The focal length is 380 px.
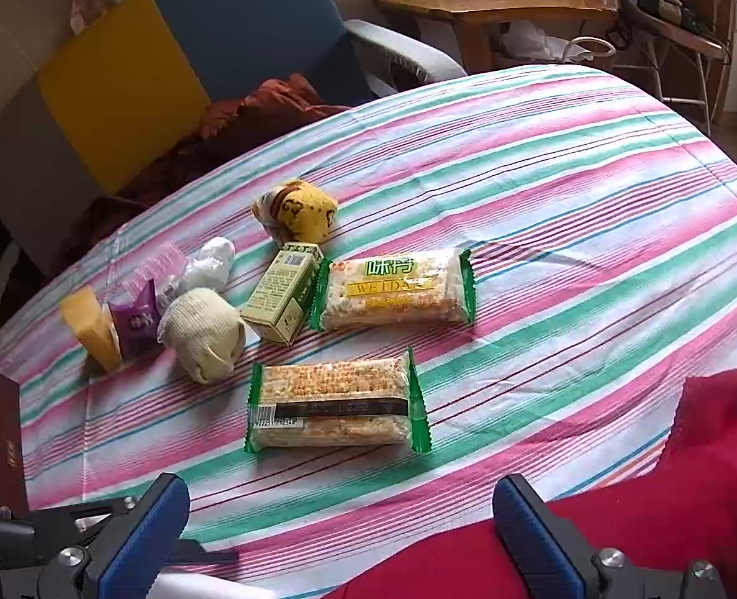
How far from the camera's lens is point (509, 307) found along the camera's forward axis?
23.5 centimetres

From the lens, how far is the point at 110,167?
764mm

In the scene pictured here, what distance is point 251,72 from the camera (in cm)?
84.7

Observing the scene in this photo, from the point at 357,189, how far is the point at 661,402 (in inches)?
11.70

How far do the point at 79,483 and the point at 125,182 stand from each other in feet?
2.687

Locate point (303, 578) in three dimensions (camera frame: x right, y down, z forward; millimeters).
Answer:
(-34, 151, 167)

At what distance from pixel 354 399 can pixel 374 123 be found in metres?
0.335

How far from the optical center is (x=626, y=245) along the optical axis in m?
0.241

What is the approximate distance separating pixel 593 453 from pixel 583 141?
0.301 metres

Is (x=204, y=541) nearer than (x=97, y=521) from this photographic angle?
No

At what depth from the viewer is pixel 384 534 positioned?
0.173 metres

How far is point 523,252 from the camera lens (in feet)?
0.848

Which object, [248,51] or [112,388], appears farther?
[248,51]

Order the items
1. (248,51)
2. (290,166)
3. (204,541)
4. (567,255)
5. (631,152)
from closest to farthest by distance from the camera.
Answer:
(204,541) → (567,255) → (631,152) → (290,166) → (248,51)

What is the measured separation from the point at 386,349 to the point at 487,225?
126 mm

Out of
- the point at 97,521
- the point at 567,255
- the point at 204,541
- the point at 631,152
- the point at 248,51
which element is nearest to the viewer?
the point at 97,521

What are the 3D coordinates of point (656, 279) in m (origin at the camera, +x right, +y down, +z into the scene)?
(0.207, -0.024, 0.218)

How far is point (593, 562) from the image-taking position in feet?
0.191

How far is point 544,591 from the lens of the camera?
0.063 m

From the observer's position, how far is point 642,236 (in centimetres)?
24.2

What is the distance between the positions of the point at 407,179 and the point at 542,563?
0.318 metres

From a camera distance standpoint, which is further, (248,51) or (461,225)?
(248,51)

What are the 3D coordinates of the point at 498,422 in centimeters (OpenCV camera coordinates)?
(7.3, 6.6, 19.6)
